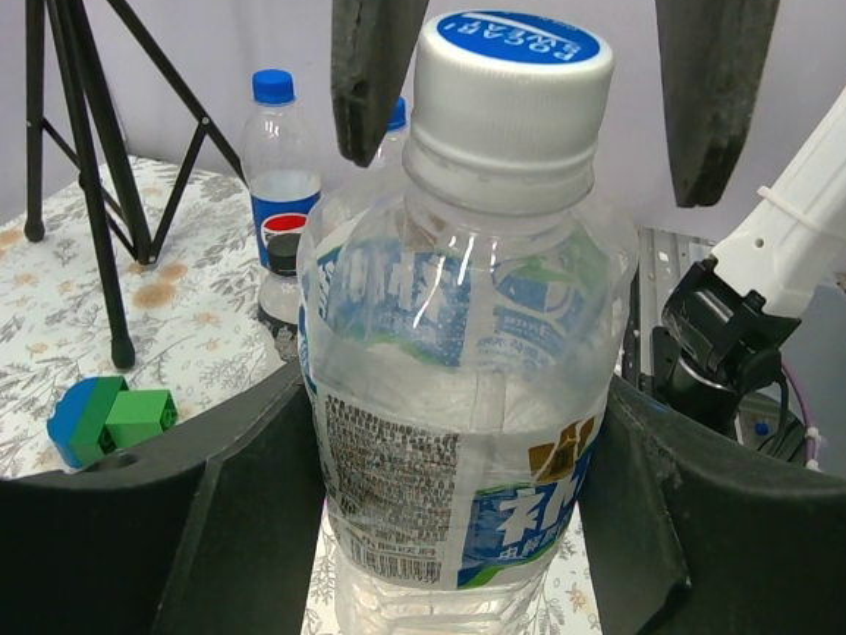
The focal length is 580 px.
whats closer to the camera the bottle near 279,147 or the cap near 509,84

cap

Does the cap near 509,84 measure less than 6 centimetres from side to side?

yes

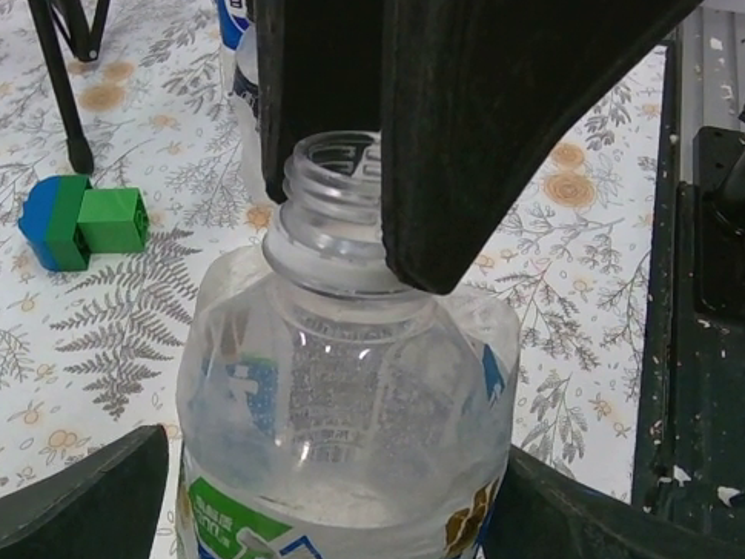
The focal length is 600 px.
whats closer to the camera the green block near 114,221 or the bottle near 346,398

bottle

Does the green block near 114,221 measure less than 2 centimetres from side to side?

no

